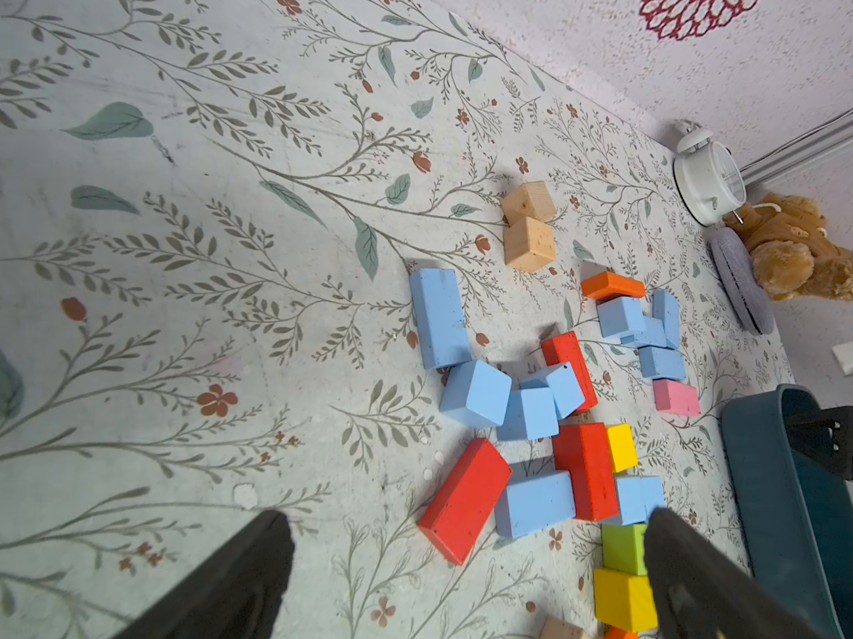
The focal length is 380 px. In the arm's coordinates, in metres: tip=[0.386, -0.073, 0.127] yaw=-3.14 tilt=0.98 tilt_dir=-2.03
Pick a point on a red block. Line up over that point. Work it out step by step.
Red block: at (464, 500)
Where the gripper would land: (337, 499)
Offset right in the image ≈ 0.069 m
Offset up in the image ≈ -0.002 m
Image right, in the arm's axes = (cos(yaw), sin(yaw)) = (cos(-3.14), sin(-3.14)) = (-1.000, -0.002)
Image up, in the arm's axes = (-sin(yaw), cos(yaw)) = (0.002, -1.000)
Move = offset right · image right + offset up · image up = 0.069 · (-1.000, -0.002) + (-0.002) · (0.002, -1.000) = (-0.069, 0.002) m
New position = tip + move = (0.386, -0.073) + (-0.069, 0.002) = (0.317, -0.071) m
Distance to move = √((-0.069)² + 0.002²) = 0.069 m
Already lined up (within 0.02 m)? 0.069 ≥ 0.02, so no
